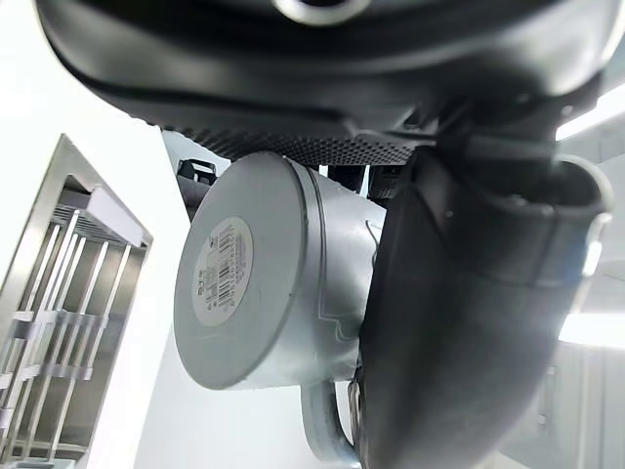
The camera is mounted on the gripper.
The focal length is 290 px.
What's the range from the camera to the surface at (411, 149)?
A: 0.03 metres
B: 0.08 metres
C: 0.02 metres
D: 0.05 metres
B: 0.08 metres
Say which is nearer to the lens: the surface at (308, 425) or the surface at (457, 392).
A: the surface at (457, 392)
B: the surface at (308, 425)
A: the surface at (457, 392)
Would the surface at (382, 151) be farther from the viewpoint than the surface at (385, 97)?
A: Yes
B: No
A: Yes
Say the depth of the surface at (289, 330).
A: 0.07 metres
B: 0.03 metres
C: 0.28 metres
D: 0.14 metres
A: 0.07 metres
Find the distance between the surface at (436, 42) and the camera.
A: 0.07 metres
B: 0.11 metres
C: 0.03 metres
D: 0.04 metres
D: 0.04 metres
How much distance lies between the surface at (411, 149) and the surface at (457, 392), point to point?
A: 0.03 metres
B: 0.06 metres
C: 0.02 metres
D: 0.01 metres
B: 0.06 metres
